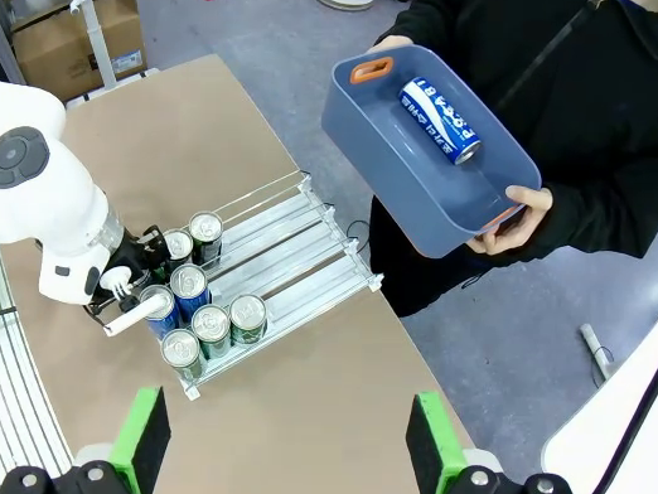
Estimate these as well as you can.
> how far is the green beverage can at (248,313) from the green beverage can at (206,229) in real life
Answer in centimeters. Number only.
14.8
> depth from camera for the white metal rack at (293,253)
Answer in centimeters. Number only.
79.3
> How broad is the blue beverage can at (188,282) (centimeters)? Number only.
4.7
